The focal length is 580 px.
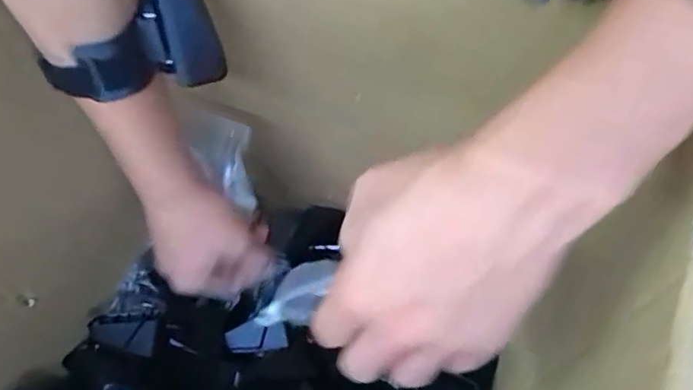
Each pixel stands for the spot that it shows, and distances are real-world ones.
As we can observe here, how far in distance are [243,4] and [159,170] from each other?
128 mm

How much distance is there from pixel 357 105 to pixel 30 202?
24.8cm

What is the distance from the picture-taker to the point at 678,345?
19.6 cm

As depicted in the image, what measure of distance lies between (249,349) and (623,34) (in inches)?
15.57

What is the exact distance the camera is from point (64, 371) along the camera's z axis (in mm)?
519

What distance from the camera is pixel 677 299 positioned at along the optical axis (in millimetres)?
207

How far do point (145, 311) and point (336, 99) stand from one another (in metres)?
0.29

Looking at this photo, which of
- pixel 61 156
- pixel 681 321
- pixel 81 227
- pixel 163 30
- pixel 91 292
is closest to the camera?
pixel 681 321

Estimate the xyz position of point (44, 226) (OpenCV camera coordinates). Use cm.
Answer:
(-23.1, 2.4, 42.9)

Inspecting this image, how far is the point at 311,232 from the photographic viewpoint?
58.0 cm

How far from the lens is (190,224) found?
15.69 inches

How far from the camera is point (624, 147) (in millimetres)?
212

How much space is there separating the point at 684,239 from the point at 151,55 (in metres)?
0.28

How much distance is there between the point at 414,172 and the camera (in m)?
0.24

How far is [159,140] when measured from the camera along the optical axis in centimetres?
36.5

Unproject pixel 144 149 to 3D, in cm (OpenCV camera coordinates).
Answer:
(-12.8, -2.9, 36.3)

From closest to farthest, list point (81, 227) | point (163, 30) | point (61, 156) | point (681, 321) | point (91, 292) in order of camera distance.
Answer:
point (681, 321)
point (163, 30)
point (61, 156)
point (81, 227)
point (91, 292)

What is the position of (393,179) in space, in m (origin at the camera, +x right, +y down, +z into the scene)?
(0.019, -0.006, 0.243)

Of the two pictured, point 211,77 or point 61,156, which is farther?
point 61,156

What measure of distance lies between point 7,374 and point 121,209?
16.3 cm

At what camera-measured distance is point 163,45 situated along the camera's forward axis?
34.2 centimetres

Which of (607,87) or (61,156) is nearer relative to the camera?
(607,87)

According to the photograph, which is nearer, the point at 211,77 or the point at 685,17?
the point at 685,17
